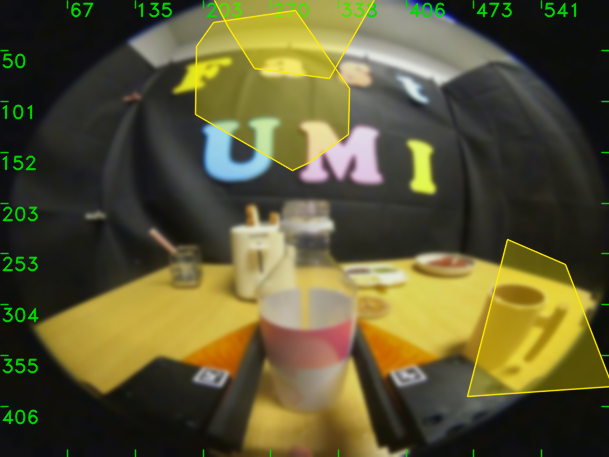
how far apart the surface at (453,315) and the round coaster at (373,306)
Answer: around 15.9 cm
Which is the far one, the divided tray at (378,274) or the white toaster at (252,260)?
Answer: the divided tray
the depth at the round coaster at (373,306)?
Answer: around 33.8 cm
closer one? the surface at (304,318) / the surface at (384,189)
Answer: the surface at (304,318)
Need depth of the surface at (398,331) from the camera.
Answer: around 25.7 cm
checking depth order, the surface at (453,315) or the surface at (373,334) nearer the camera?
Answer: the surface at (373,334)
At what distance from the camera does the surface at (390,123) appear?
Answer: around 83.6 cm
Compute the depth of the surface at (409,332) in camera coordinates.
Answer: around 25.0 cm
